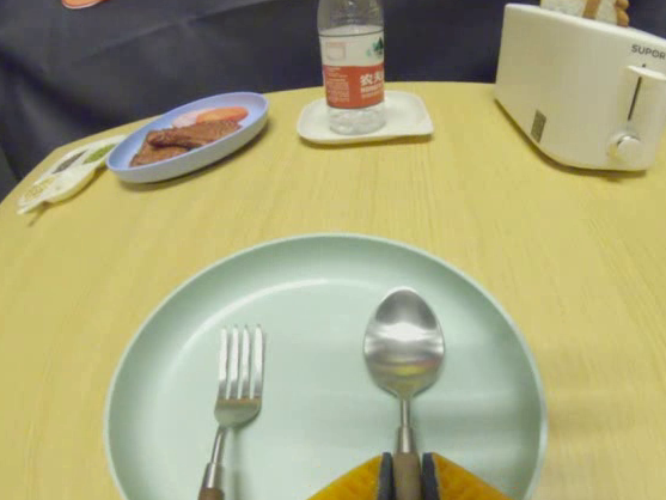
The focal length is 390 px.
Input: depth from camera for the pale green plate at pixel <167, 358>
I need it in inches.
Output: 7.5 in
Input: Estimate depth: the cream toaster at pixel <586, 89>. I need it in inches.
Output: 9.3 in
Input: What is the direct line distance between the fork at pixel <230, 418> and the small white coaster at pixel <407, 121>? I need it in inches.
Output: 14.5 in
Input: Is the gap between the camera and the spot at pixel <538, 384> smaller than 4 in?
Output: no
Input: I need the actual distance from the pale green plate at pixel <167, 358> to the cream toaster at pixel <586, 89>, not the on-screen one. I need it in inches.
Output: 14.4 in
Input: Is it the spot at pixel <453, 489> or the small white coaster at pixel <407, 121> that's closer to the camera?
Output: the spot at pixel <453, 489>
Input: How far away does the fork at pixel <230, 418> sit from the point where this was shot? I need it in inches.
Output: 6.3 in
